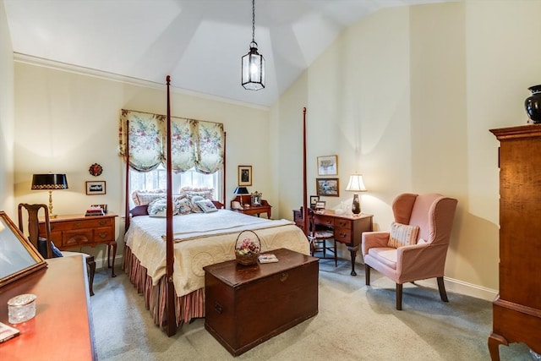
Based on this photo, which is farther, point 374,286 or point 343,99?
point 343,99

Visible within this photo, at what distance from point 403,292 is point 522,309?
1.58 meters

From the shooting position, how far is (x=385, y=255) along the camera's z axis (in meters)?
2.99

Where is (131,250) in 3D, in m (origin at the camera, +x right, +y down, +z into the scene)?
(-1.82, 0.92, 3.52)

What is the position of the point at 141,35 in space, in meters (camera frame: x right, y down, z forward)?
(-1.71, -1.92, 3.57)

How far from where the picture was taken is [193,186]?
5.04 meters

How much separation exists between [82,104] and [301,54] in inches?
139

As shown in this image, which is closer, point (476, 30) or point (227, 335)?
point (227, 335)

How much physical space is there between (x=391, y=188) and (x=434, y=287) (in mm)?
1330

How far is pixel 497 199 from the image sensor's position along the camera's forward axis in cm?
282

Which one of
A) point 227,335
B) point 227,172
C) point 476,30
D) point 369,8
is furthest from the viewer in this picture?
point 227,172

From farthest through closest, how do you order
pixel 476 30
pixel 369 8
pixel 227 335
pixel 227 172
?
1. pixel 227 172
2. pixel 369 8
3. pixel 476 30
4. pixel 227 335

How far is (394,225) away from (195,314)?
98.3 inches

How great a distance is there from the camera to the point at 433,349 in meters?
2.12

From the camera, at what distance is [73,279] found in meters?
1.37

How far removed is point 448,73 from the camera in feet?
10.5

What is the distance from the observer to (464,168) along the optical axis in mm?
3057

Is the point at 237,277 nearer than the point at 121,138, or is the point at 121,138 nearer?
the point at 237,277

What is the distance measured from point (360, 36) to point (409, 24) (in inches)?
30.5

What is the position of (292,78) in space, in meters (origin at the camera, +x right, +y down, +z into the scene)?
(0.44, -1.99, 5.25)

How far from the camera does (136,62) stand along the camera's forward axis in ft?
12.9

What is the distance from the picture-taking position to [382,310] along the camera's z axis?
8.95 feet

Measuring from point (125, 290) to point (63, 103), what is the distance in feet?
8.77
